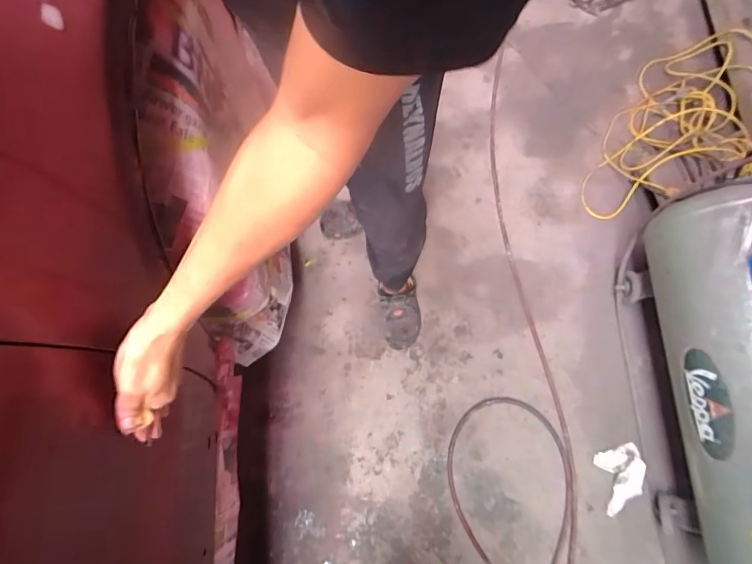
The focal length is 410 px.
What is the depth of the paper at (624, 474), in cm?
108.3
